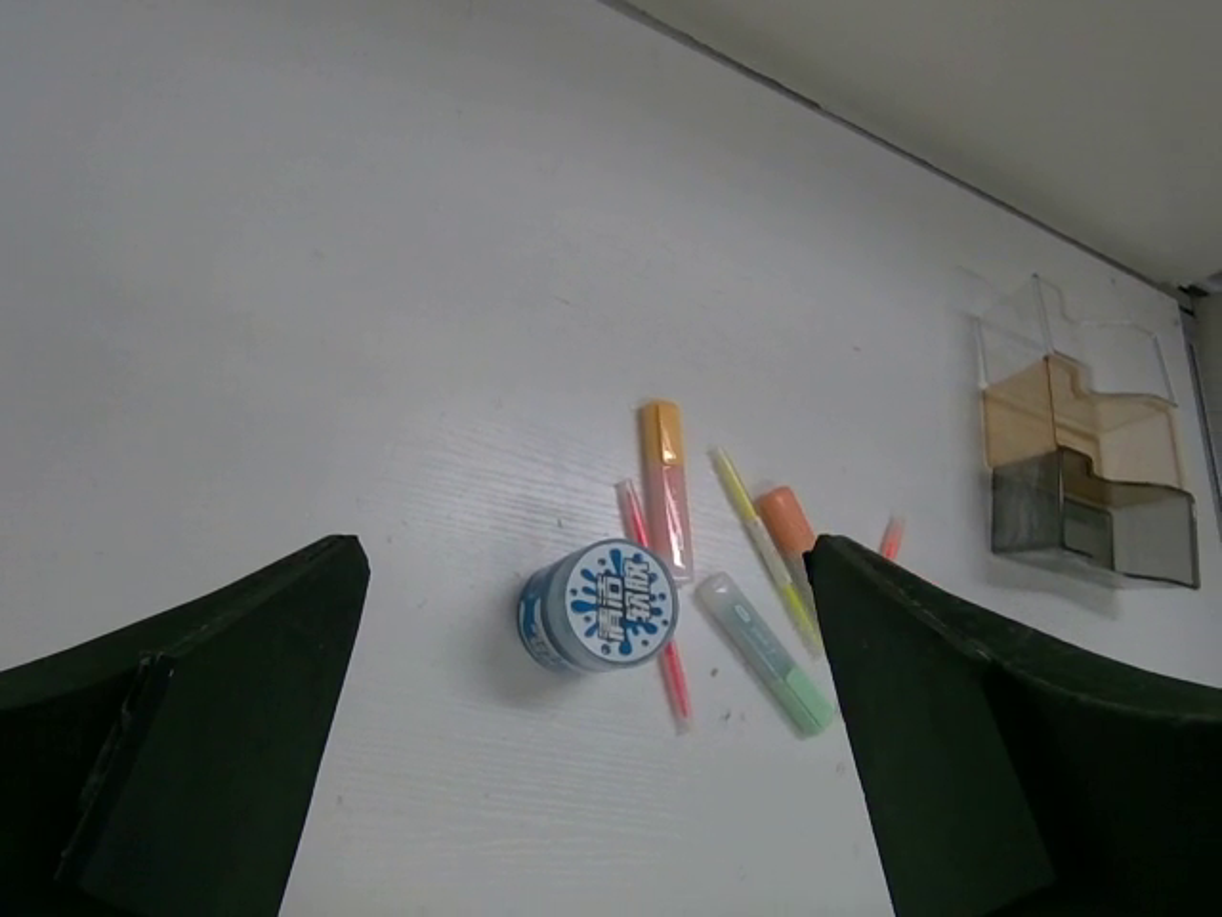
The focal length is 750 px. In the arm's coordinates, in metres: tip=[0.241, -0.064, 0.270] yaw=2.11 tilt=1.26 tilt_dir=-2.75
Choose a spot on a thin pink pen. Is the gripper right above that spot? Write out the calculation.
Thin pink pen: at (631, 505)
Going straight down, the gripper lands at: (397, 660)
Gap right in the image ≈ 0.131 m
Gap up in the image ≈ 0.096 m
Image right, in the arm's axes = (cos(yaw), sin(yaw)) = (cos(2.11), sin(2.11)) = (-0.513, 0.858)
Image up, in the arm's axes = (-sin(yaw), cos(yaw)) = (-0.858, -0.513)
Move = gap right · image right + gap up · image up = 0.131 · (-0.513, 0.858) + 0.096 · (-0.858, -0.513) = (-0.150, 0.063) m
New position = tip + move = (0.241, -0.064) + (-0.150, 0.063) = (0.091, -0.001) m
Distance to move = √((-0.150)² + 0.063²) = 0.163 m
Lined up (within 0.02 m)? 0.163 ≥ 0.02, so no
